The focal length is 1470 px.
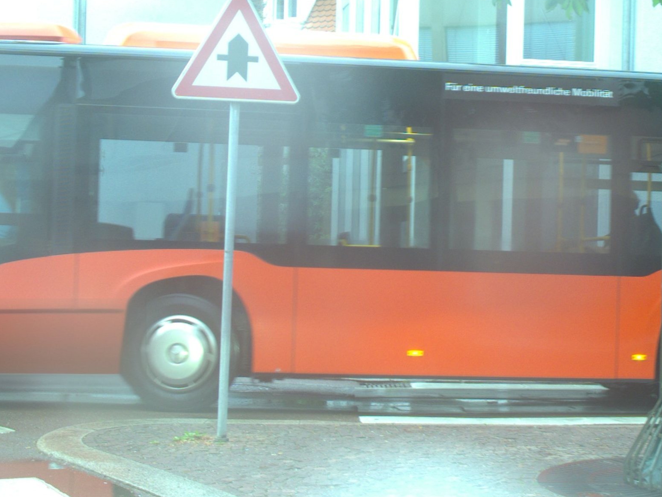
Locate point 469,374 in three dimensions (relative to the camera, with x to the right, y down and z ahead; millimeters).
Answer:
(1113, 1004, 11760)

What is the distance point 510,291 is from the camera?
11.8 metres

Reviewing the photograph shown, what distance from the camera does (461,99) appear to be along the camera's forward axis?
9599 millimetres

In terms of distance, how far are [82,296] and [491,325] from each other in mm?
3252

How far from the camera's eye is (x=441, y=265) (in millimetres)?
11709

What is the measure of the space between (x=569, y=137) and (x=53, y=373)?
4513 mm

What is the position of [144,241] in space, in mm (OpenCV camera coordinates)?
(-1431, -56, 11304)

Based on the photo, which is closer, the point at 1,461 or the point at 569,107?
the point at 1,461

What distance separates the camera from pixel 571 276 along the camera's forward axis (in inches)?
466

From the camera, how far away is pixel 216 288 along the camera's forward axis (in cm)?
1194

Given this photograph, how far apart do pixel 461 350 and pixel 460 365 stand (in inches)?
4.5

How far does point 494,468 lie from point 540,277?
3278 millimetres

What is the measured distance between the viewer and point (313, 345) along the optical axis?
11618 mm

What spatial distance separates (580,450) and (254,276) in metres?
3.15

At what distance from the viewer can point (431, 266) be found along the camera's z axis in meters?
11.8

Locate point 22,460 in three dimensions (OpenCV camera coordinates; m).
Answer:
(-1.95, 1.33, 9.29)

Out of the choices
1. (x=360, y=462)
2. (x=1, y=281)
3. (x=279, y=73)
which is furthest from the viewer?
(x=1, y=281)

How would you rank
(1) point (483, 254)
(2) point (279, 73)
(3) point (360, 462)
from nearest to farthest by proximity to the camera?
(3) point (360, 462), (2) point (279, 73), (1) point (483, 254)

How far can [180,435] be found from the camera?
10113mm

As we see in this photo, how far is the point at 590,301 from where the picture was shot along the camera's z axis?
469 inches

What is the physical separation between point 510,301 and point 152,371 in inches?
115

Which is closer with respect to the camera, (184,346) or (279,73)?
(279,73)

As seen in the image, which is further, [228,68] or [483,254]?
[483,254]
